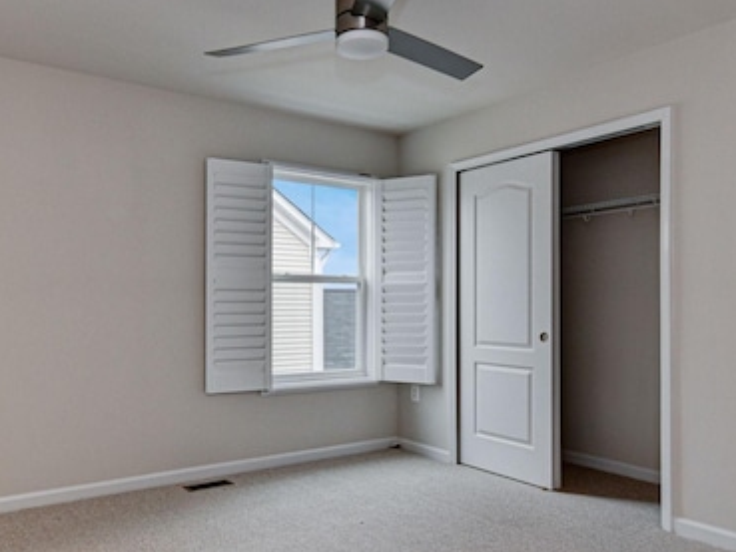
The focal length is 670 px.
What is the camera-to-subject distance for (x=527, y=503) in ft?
12.4

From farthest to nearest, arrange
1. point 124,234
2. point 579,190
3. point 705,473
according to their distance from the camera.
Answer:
point 579,190, point 124,234, point 705,473

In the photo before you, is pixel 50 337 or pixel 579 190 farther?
pixel 579 190

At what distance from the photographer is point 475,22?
321cm

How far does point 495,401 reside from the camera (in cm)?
441

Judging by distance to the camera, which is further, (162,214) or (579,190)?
(579,190)

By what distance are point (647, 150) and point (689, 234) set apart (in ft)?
4.04

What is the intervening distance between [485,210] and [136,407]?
2.56 metres

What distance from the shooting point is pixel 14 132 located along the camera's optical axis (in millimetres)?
3526

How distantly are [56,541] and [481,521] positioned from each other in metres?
2.08

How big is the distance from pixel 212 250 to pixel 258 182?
1.81ft

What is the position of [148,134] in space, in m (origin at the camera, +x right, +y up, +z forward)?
(-1.33, 0.85, 4.00)

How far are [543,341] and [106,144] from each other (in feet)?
9.36

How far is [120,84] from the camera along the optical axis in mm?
3906

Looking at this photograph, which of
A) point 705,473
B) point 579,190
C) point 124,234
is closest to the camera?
point 705,473

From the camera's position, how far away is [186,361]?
4.09 meters

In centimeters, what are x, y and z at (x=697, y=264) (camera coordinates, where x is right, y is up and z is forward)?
(159, 6, 334)

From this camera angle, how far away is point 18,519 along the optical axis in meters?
3.31

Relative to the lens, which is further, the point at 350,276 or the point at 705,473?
the point at 350,276

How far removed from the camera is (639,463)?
14.6 ft

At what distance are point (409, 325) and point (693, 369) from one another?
1977mm

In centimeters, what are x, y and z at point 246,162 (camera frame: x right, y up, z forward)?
(-80, 74, 435)

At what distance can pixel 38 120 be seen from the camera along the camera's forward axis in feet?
11.8
